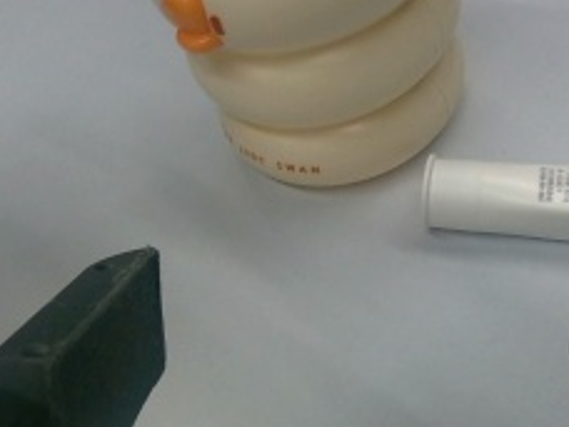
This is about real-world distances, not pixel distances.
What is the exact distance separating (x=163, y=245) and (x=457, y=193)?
122 millimetres

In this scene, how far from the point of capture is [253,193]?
0.232 meters

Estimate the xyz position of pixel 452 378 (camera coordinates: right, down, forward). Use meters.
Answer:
(0.052, 0.050, 0.161)

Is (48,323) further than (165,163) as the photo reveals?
No

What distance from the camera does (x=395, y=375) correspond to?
0.167 m

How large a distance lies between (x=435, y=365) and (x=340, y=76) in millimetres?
95

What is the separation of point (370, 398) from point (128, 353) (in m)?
0.103

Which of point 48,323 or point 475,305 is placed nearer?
point 48,323

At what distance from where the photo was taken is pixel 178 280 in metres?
0.216

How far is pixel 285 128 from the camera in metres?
0.191

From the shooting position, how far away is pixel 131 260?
0.091 m

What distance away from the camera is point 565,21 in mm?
237

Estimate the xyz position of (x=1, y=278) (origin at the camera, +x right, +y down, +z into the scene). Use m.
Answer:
(-0.126, 0.029, 0.248)

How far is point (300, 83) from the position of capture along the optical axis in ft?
0.564

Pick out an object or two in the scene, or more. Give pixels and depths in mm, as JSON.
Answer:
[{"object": "holder", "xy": [328, 58], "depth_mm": 167}]

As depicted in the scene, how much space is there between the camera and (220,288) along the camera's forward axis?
0.208 m

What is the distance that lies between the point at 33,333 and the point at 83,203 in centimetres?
20.2

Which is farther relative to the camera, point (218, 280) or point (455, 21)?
point (218, 280)
